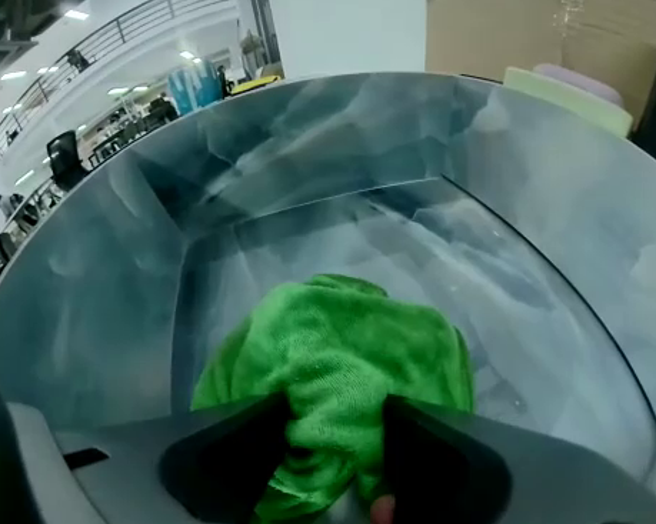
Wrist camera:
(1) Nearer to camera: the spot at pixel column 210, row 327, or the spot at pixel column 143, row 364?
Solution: spot at pixel column 143, row 364
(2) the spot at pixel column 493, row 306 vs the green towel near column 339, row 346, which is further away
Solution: spot at pixel column 493, row 306
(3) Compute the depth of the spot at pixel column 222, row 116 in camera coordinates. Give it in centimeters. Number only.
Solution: 16.3
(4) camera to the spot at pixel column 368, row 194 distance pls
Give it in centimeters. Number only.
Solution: 25.3
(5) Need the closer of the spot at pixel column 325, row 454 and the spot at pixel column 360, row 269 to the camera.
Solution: spot at pixel column 325, row 454
